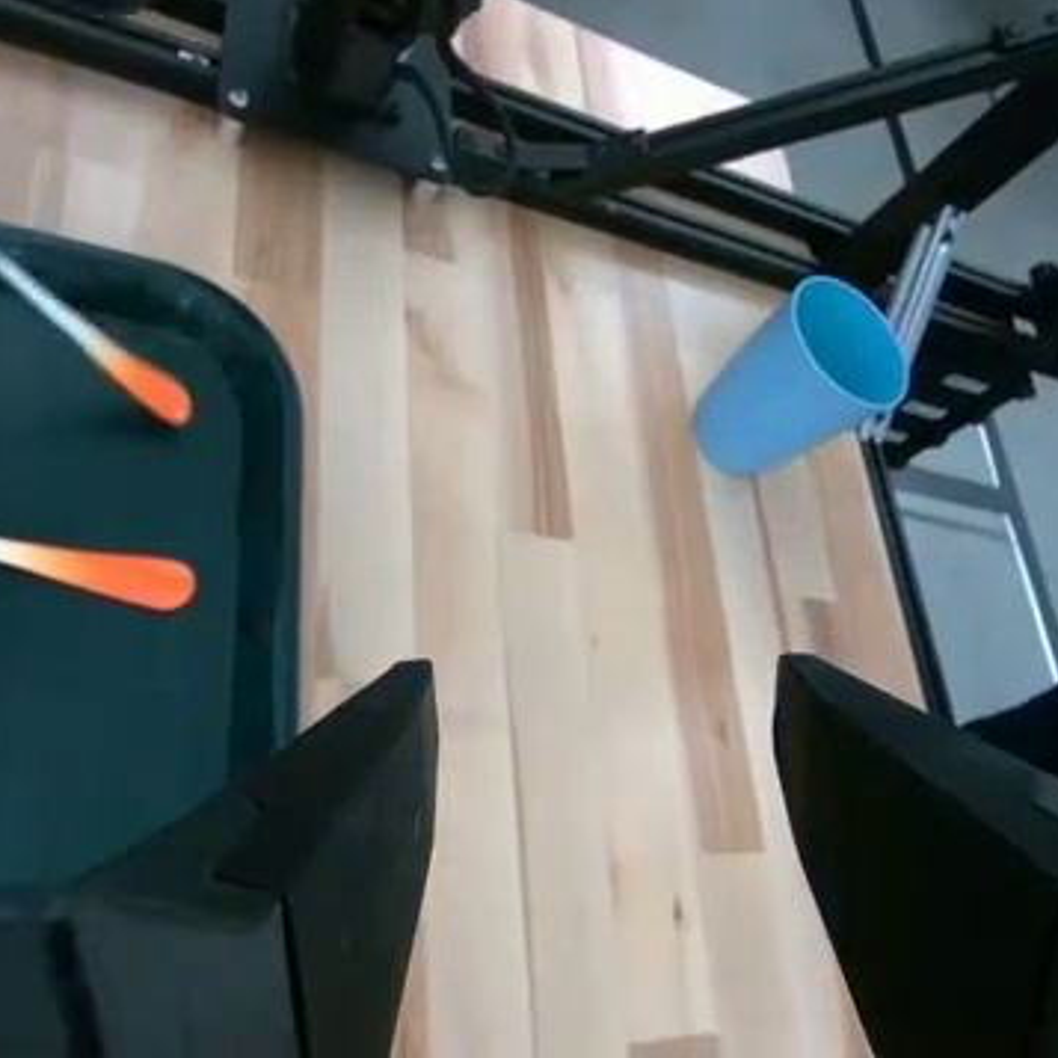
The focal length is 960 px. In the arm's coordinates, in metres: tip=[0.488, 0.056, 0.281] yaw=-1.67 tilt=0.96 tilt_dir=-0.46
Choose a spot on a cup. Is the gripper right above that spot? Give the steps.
Cup: pixel (798, 377)
Going straight down, the gripper lands at: (178, 959)
Gap right in the picture ≈ 0.246 m
Gap up in the picture ≈ 0.278 m
Picture right, in the arm's axes = (cos(yaw), sin(yaw)) = (cos(-1.67), sin(-1.67)) = (-0.099, -0.995)
Picture up, in the arm's axes = (-sin(yaw), cos(yaw)) = (0.995, -0.099)
Move = gap right · picture right + gap up · picture up = 0.246 · (-0.099, -0.995) + 0.278 · (0.995, -0.099) = (0.252, -0.272) m
New position = tip + move = (0.488, 0.056) + (0.252, -0.272) = (0.740, -0.216) m
Distance to move = √(0.252² + (-0.272)²) = 0.371 m
Lined up (within 0.02 m)? 0.371 ≥ 0.02, so no
